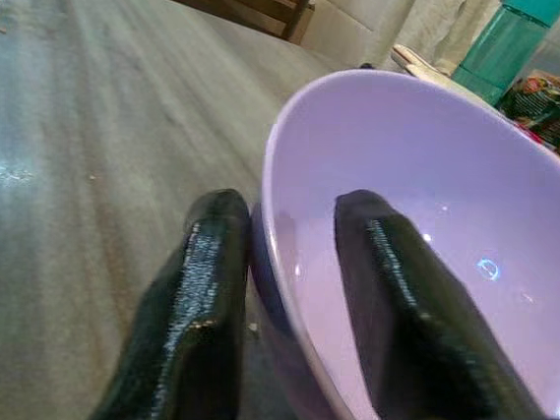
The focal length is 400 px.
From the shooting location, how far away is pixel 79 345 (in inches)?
4.21

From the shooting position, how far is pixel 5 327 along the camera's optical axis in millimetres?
103

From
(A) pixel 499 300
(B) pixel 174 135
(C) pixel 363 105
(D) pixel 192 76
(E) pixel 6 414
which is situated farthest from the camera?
(D) pixel 192 76

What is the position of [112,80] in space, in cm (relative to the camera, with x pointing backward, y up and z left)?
(-23.1, 7.7, 9.9)

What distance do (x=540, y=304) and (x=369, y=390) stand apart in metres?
0.129

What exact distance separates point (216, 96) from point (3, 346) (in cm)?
21.0

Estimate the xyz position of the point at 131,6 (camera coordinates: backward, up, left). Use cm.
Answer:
(-36.8, 19.3, 14.0)

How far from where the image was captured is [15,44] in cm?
21.8

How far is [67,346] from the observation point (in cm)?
10.6

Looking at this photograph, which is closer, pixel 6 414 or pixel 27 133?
pixel 6 414

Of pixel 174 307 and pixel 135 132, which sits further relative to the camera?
pixel 135 132

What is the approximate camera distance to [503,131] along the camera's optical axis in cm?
16.0

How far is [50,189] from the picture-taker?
14.6 cm

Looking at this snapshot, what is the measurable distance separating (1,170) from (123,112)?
0.077 meters

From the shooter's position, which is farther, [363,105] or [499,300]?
[499,300]

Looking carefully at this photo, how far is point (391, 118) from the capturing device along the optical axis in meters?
0.149

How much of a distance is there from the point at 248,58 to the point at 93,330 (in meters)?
0.329

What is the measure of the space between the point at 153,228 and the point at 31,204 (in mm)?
42

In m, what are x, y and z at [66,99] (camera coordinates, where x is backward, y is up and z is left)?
(-0.196, 0.055, 0.107)

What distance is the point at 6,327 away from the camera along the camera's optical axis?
4.06 inches

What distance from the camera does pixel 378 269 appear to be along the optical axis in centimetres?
6.8

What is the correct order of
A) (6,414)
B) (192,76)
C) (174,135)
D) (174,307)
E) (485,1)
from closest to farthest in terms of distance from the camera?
(174,307), (6,414), (174,135), (192,76), (485,1)
